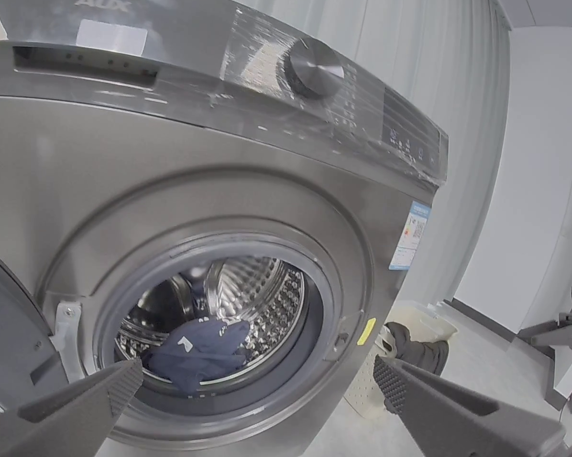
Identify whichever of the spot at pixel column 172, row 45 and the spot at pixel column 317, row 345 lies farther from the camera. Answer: the spot at pixel column 317, row 345
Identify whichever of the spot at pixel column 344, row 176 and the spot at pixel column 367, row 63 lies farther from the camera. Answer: the spot at pixel column 367, row 63
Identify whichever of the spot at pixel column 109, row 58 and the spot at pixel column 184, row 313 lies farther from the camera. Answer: the spot at pixel column 184, row 313
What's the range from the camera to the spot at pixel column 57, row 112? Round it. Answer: 13 cm
